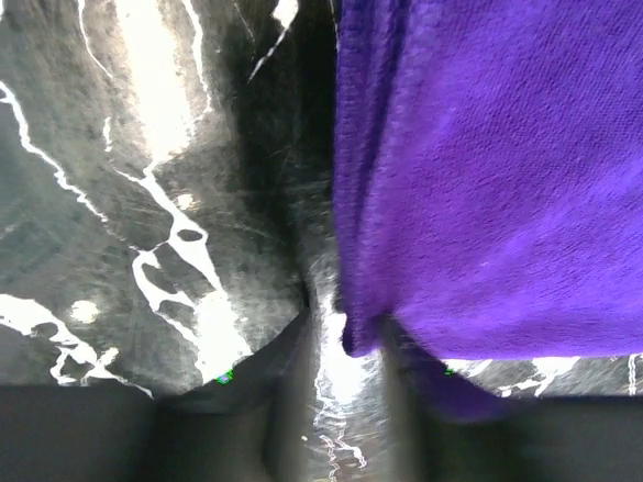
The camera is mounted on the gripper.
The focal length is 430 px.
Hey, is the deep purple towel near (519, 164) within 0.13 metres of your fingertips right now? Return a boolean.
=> true
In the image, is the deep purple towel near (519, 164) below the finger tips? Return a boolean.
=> false
